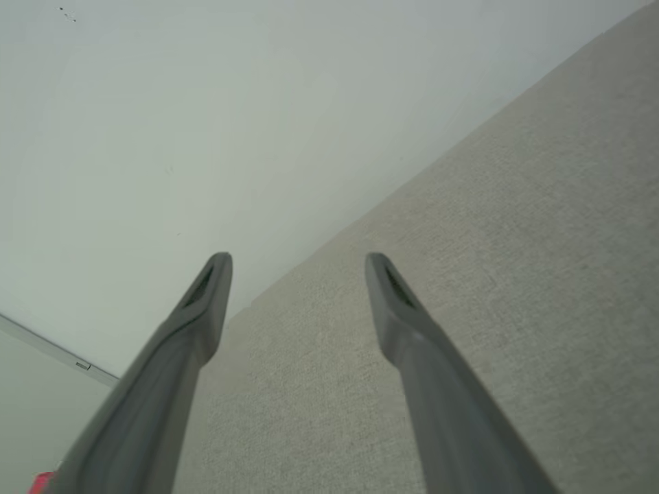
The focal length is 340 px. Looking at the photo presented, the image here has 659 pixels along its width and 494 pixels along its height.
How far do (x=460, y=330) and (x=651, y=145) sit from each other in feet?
0.581

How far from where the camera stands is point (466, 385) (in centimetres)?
6.7

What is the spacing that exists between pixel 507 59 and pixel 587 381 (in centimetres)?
51.0

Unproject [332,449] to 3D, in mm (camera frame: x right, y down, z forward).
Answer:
(2, 145, 240)

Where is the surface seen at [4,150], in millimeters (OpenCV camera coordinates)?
(-625, -187, 562)

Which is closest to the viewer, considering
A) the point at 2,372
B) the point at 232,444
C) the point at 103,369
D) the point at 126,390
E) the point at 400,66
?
the point at 126,390

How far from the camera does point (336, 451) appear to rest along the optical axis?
238mm

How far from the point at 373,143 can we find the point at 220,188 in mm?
292

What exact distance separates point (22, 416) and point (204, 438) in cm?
72.0

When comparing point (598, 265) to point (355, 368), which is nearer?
point (598, 265)

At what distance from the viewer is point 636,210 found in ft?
0.698

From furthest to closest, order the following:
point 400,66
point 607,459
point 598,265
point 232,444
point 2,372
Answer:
point 2,372, point 400,66, point 232,444, point 598,265, point 607,459

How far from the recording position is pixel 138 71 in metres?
0.507

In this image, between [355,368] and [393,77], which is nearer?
[355,368]

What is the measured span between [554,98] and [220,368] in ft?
1.612

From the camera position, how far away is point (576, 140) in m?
0.281

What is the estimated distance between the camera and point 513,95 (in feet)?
1.793

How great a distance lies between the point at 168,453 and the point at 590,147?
329 millimetres

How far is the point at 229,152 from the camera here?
582 millimetres

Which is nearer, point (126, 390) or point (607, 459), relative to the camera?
point (126, 390)

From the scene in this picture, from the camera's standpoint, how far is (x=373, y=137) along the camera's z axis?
577 millimetres

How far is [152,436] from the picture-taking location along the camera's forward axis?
0.188ft

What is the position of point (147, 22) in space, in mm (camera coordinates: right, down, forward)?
(-278, -345, 472)
